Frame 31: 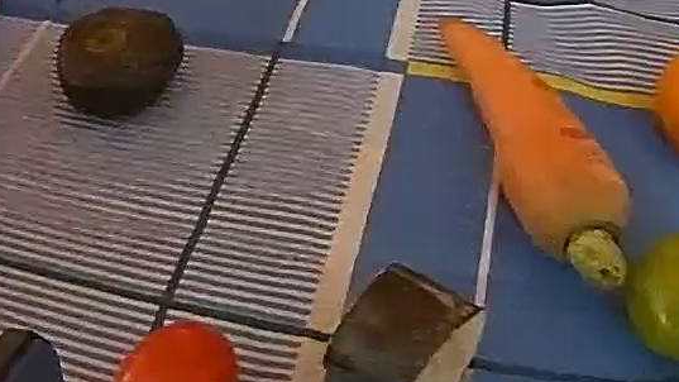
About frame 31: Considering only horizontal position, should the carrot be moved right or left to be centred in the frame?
left
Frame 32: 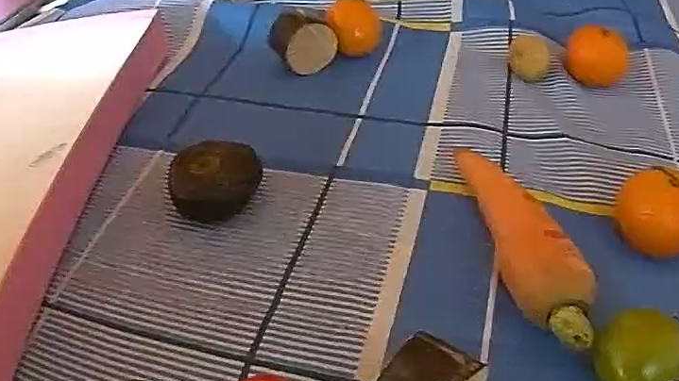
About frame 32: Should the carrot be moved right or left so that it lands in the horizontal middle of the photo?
left
